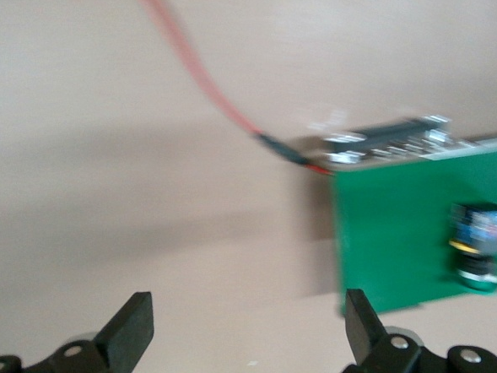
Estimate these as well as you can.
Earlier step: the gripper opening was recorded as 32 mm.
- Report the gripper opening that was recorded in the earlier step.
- 32 mm
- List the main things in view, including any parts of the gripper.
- Green board-like object with attached parts, red cable, black gripper fingers
- In which direction and by how much should the end effector translate sideways to align with the point near (480, 247)?
- 19.3 cm to the right
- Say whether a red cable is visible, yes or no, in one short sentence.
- Yes, a red cable is visible.
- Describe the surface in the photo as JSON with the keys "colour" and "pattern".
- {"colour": "beige", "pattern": "plain"}
